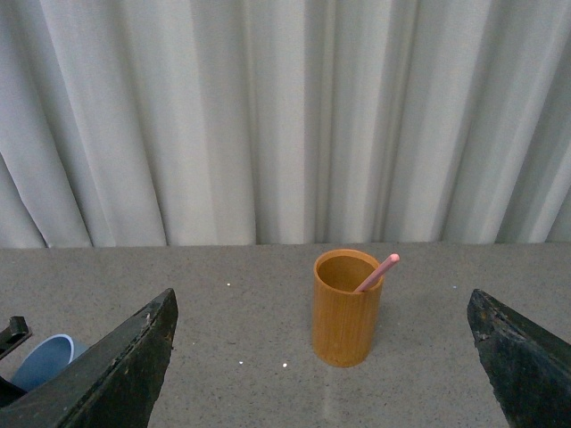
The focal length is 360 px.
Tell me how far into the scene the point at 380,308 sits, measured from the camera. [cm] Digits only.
53.4
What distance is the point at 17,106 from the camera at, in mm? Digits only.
523
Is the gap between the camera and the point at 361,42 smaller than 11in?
No.
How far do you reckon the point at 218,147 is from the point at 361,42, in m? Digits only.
0.270
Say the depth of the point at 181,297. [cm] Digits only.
55.7
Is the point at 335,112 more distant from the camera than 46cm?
Yes.
